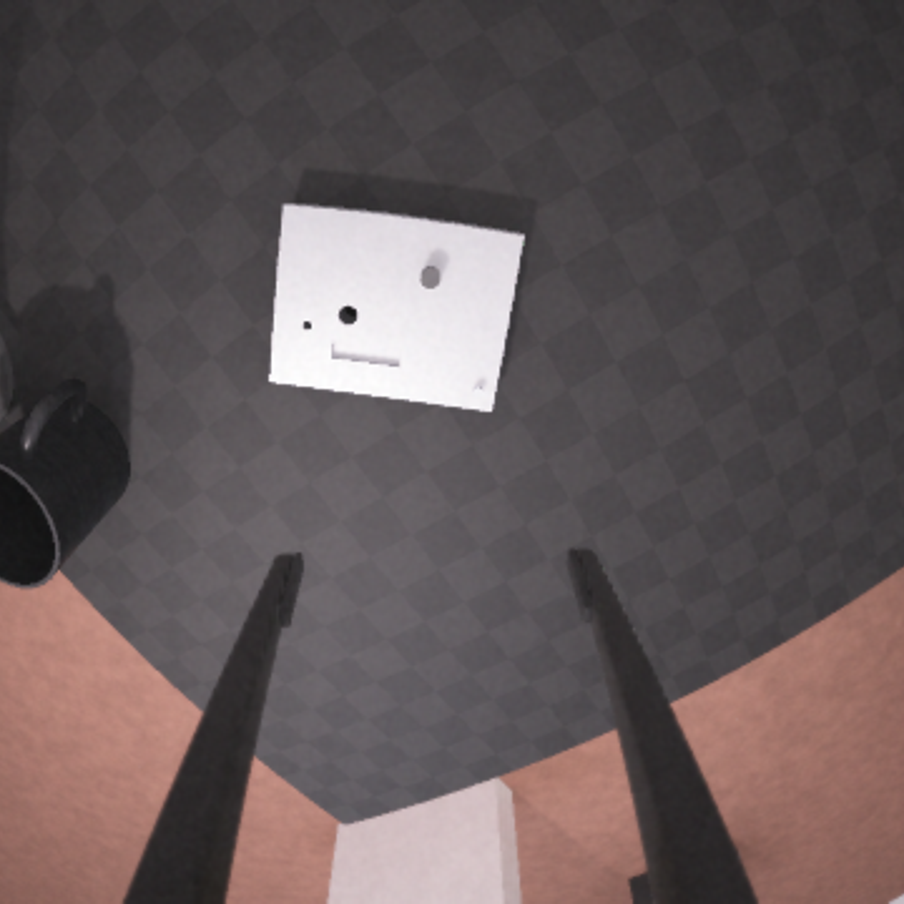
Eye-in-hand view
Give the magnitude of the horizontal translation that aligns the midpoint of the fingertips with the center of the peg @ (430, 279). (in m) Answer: 0.034m
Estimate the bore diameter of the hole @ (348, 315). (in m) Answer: 0.011m
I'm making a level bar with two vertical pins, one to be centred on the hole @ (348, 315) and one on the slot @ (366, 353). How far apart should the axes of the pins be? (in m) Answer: 0.023m
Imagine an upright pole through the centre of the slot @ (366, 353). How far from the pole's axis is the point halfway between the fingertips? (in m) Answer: 0.039m
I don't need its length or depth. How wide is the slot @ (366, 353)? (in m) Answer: 0.010m
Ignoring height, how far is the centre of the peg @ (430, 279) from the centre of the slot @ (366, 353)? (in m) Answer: 0.054m
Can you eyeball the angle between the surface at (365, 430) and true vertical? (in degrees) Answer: 90 degrees
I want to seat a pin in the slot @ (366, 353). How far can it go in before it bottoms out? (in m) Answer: 0.004m
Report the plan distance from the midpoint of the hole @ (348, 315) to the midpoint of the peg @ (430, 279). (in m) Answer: 0.048m
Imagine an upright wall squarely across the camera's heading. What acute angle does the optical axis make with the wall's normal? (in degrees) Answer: 65 degrees
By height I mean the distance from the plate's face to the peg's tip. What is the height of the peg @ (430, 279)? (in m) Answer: 0.011m
